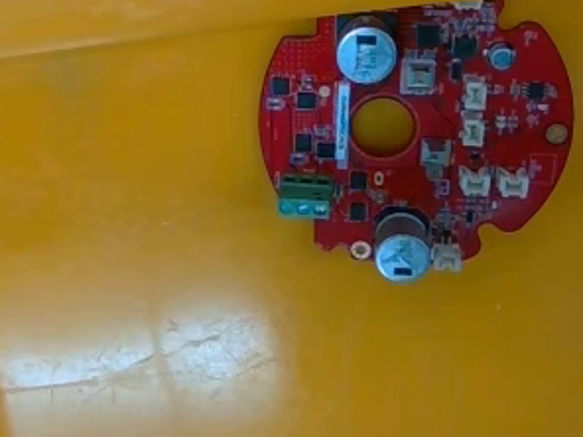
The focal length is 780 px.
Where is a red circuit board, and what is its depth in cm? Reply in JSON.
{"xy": [528, 117], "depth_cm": 22.4}
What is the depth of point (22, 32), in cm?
16.3
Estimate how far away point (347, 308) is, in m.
0.265
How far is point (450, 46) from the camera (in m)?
0.221
